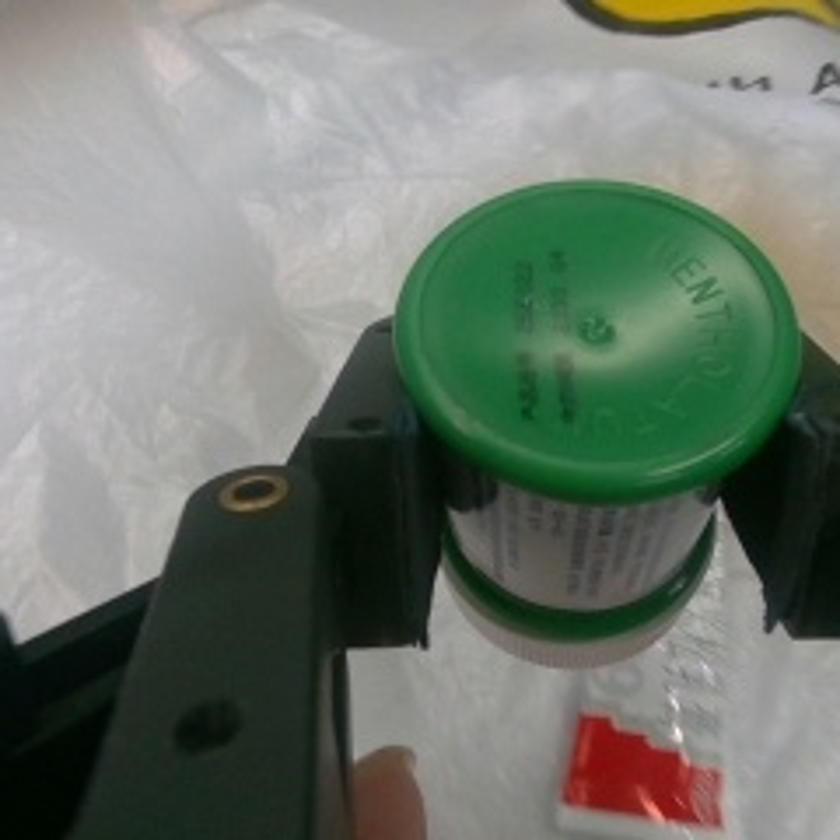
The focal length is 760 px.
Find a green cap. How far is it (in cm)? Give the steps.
Pixel: (600, 351)
Endpoints: (397, 343), (799, 343)
Apparent size = 799 − 397 = 402 px
True size ≈ 3.7 cm
Distance from the camera = focal length × true size / apparent size = 760 × 3.7 / 402 = 7.0 cm
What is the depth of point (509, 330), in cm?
7.0
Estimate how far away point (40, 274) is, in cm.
22.1
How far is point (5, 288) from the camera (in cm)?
21.8
